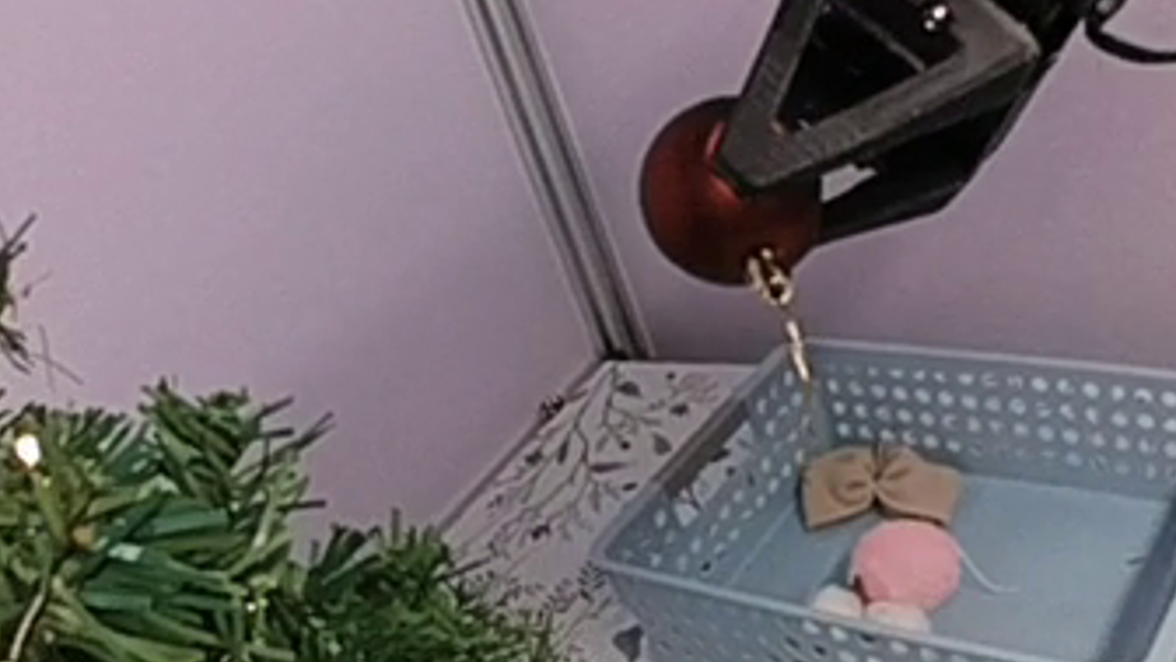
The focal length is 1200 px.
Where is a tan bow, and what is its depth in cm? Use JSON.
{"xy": [852, 481], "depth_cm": 69.4}
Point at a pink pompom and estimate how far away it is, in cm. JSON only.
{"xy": [904, 562], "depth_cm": 58.5}
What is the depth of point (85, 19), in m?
0.591
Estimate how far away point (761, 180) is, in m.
0.272
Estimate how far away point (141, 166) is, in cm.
63.3
